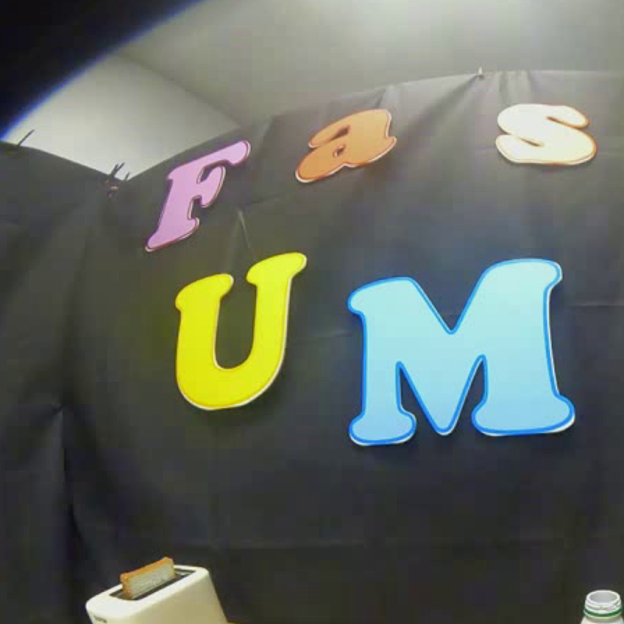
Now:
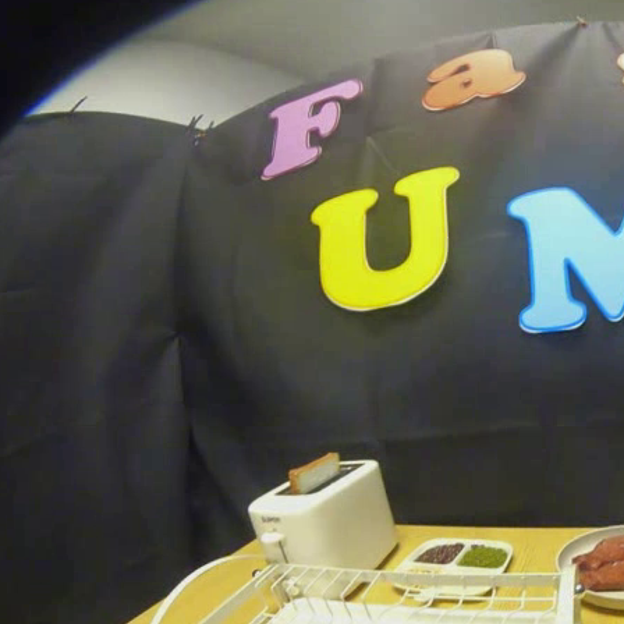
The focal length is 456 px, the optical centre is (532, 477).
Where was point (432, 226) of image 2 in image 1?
[274, 320]
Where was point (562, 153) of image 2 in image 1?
[415, 234]
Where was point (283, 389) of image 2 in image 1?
[142, 480]
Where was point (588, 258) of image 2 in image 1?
[421, 361]
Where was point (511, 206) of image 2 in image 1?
[352, 300]
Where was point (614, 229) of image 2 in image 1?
[451, 326]
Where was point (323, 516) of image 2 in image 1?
[146, 622]
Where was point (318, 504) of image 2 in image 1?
[141, 611]
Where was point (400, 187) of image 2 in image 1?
[252, 273]
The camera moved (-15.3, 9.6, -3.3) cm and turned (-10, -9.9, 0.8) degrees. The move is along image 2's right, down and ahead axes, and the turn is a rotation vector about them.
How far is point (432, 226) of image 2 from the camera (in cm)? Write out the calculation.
Match in image 1: (274, 320)
Lens distortion: too large to triangulate
Depth by eye ≈ 69.1 cm
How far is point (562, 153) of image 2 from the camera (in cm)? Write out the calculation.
Match in image 1: (415, 234)
Lens distortion: too large to triangulate
Depth by eye ≈ 61.3 cm
